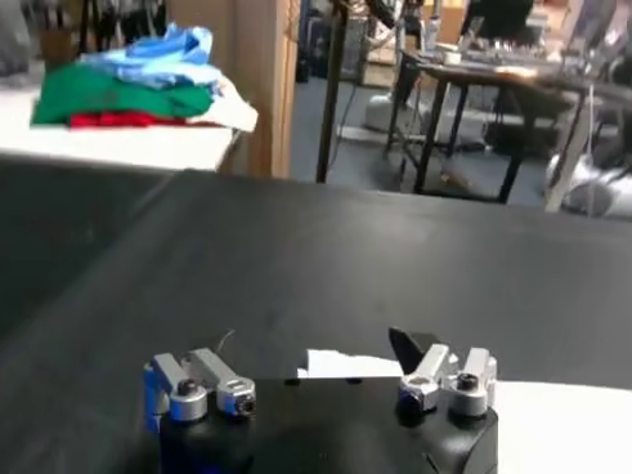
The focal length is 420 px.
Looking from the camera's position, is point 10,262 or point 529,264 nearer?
point 10,262

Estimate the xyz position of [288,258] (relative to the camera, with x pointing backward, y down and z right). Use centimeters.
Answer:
(-38.2, 1.9, -2.5)

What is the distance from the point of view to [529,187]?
9.821 ft

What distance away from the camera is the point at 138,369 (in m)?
0.253

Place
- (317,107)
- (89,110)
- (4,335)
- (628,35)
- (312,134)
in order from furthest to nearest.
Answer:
(317,107) > (312,134) > (628,35) > (89,110) > (4,335)

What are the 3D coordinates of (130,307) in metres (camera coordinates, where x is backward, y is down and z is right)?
(-0.298, 0.051, -0.134)

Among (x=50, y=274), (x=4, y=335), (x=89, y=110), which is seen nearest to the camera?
(x=4, y=335)

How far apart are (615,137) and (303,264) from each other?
2.991 meters

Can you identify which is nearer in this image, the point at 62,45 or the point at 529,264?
the point at 529,264

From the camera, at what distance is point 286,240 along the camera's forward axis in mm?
408

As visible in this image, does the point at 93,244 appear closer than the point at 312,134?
Yes

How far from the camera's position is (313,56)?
6051mm

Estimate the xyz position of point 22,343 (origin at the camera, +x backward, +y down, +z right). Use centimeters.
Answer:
(-25.7, 6.7, -18.6)

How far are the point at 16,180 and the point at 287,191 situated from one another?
30.5cm

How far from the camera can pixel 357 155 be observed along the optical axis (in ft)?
10.331

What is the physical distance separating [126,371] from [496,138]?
4.015 metres

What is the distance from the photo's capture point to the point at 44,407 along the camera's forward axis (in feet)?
0.723

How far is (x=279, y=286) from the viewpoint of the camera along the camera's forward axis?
34.3 cm

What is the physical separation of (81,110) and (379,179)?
2.280 m

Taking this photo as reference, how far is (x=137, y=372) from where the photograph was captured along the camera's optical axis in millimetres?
250

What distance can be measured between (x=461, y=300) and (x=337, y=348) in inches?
5.06

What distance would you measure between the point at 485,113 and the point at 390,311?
3982 mm

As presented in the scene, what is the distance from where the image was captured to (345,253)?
15.85 inches
